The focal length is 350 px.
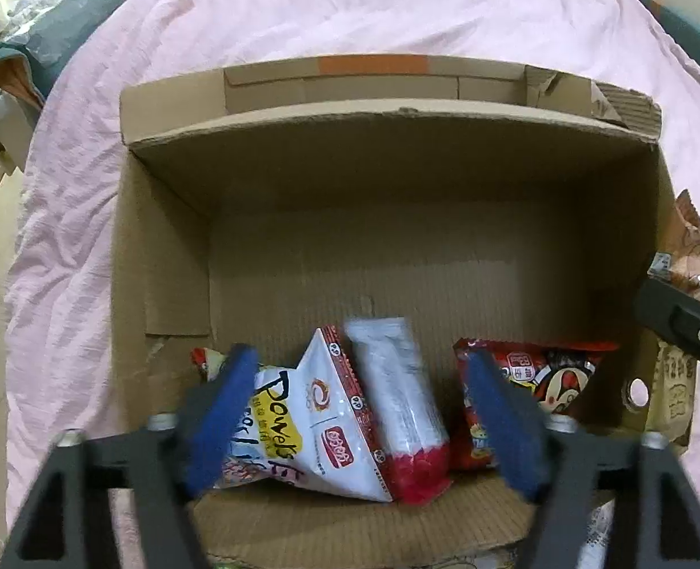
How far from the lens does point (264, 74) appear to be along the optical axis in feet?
0.846

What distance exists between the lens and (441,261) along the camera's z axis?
8.66 inches

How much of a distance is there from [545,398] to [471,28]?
55.8 centimetres

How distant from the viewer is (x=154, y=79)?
12.88 inches

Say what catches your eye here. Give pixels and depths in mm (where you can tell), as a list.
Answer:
- white bag [313, 426]: 156 mm
- red candy bag [524, 380]
- blurred silver-and-red snack packet [402, 403]: 181 mm
- open cardboard box [302, 260]: 219 mm

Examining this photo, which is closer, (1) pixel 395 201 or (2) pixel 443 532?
(2) pixel 443 532

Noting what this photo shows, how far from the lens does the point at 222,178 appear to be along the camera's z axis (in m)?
0.165

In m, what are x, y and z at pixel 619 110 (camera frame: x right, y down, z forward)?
(0.176, -0.111, 0.159)

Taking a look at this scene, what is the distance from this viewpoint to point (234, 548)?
0.114 metres

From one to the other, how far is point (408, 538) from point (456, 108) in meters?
0.184

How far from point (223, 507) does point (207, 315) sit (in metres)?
0.117

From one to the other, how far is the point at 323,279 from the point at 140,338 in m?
0.117

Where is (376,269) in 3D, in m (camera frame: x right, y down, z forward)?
(0.016, -0.009, 0.219)

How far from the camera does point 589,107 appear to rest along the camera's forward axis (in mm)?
184

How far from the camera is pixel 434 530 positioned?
0.126 m

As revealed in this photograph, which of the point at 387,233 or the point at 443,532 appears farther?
the point at 387,233

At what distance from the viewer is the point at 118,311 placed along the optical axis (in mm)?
118

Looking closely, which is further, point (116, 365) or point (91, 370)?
point (91, 370)
